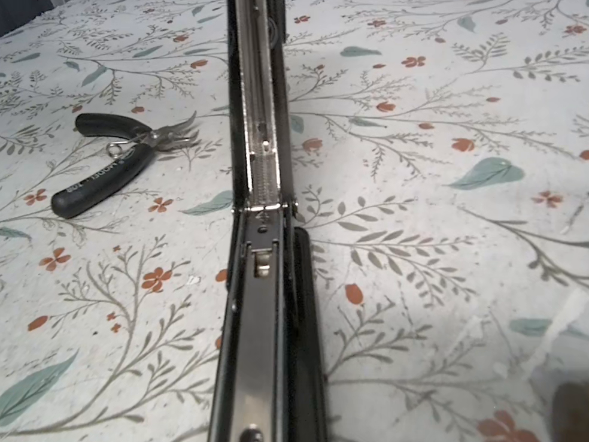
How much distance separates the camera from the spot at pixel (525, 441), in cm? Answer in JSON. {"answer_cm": 10.8}
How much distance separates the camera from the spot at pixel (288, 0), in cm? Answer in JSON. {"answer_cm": 43.0}
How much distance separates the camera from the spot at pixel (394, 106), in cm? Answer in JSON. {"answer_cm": 24.5}
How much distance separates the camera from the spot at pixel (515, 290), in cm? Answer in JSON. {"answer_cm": 14.3}
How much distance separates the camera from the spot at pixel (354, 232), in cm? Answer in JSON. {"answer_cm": 17.4}
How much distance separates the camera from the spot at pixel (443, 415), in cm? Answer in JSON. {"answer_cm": 11.5}
